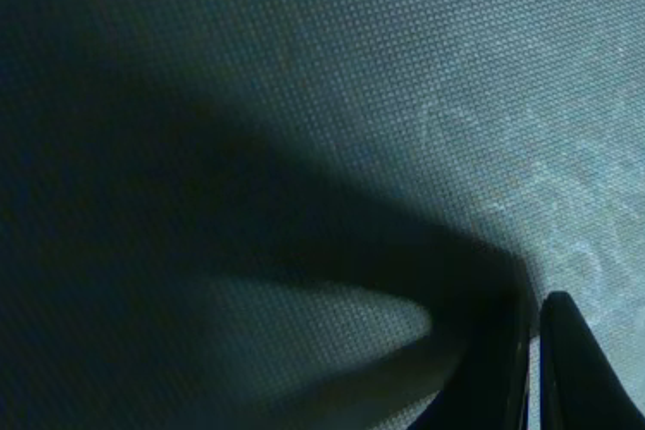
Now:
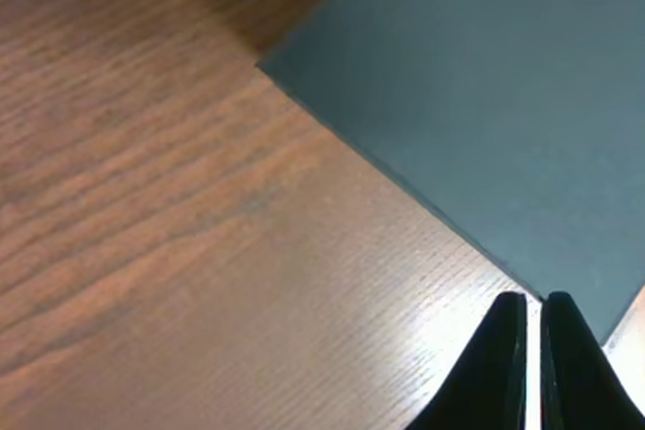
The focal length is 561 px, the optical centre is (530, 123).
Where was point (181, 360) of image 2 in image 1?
out of view
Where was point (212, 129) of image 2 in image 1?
out of view
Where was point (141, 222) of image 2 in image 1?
out of view
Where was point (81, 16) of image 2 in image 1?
out of view
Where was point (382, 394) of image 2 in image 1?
out of view
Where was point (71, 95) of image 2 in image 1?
out of view
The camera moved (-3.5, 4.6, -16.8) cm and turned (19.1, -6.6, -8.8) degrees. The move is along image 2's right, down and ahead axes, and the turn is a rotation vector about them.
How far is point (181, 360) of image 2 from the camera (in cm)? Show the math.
Same point in image 1: out of view, so can't triangulate
Depth by eye: about 26.4 cm
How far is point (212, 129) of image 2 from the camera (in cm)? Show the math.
Same point in image 1: out of view, so can't triangulate
Depth by eye: about 27.5 cm
